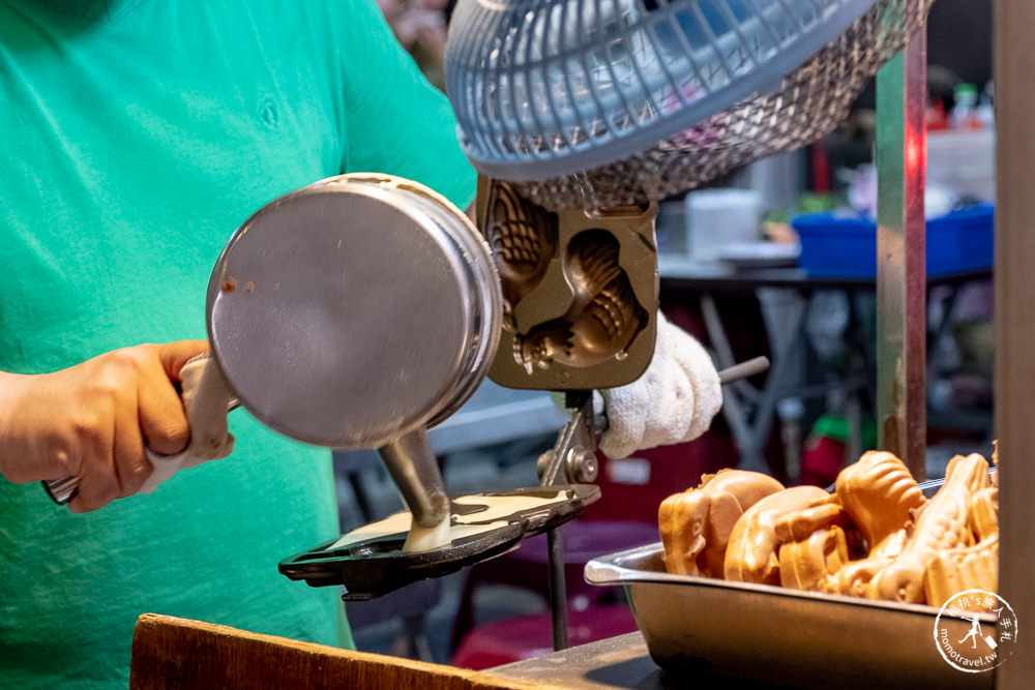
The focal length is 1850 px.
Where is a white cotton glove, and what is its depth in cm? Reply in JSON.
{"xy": [662, 397], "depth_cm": 129.2}
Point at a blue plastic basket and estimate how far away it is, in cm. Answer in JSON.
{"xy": [859, 243], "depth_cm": 337.6}
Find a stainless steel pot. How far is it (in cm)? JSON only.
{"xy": [355, 322], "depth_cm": 90.3}
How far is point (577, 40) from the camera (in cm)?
90.0
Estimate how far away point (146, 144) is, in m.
1.330
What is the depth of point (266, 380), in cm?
92.3
